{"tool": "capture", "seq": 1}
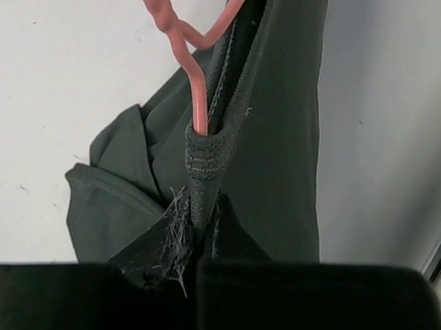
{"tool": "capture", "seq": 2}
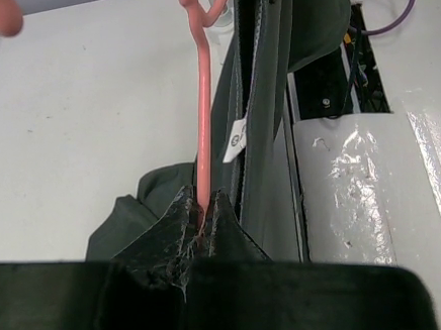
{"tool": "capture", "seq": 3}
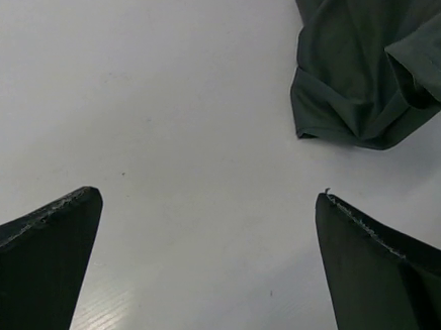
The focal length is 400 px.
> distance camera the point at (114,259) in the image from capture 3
Roughly 351 mm from the viewpoint.
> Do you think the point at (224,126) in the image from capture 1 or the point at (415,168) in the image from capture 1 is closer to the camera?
I'd say the point at (224,126) in the image from capture 1.
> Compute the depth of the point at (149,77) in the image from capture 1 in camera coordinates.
I'd estimate 465 mm.
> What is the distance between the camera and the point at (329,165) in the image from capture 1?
It's roughly 390 mm from the lens.
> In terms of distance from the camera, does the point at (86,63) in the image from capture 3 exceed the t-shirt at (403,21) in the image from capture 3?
Yep.
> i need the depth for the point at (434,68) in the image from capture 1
372 mm.
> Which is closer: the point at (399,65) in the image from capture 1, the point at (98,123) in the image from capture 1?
The point at (399,65) in the image from capture 1 is in front.
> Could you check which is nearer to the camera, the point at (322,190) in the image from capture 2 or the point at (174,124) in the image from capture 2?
The point at (322,190) in the image from capture 2 is nearer.
